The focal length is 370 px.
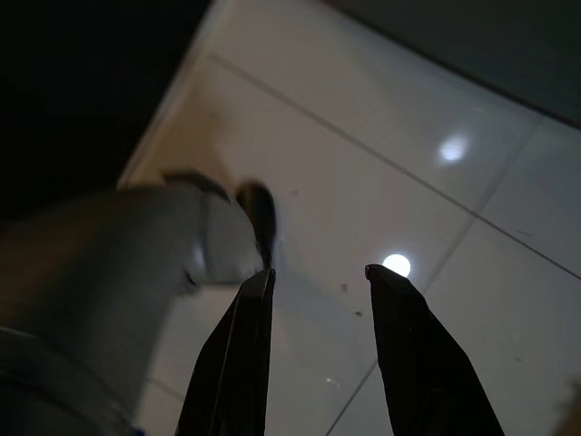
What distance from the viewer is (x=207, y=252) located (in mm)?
282

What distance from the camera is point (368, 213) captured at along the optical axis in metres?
0.641

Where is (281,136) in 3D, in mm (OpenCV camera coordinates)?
(-15, -135, 652)

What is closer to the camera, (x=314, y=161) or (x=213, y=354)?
(x=213, y=354)

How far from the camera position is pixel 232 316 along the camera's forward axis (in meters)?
0.084

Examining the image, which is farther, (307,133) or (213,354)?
(307,133)

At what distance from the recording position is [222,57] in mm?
647

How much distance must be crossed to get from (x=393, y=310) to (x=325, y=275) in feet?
1.884

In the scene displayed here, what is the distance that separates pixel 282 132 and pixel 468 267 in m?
0.403

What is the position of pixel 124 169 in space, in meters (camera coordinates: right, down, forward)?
(-0.302, -0.079, 0.668)

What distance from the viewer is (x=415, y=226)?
64.0cm

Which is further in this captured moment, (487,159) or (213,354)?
(487,159)

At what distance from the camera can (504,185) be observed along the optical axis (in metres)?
0.629

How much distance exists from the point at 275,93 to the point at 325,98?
0.088m

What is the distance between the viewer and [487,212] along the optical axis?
63.5cm

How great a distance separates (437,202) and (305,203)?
0.749ft

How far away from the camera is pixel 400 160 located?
0.638m

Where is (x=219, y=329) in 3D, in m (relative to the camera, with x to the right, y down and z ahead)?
(-0.016, 0.026, 0.081)

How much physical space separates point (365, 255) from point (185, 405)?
1.969ft

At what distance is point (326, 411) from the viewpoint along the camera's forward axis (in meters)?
0.687
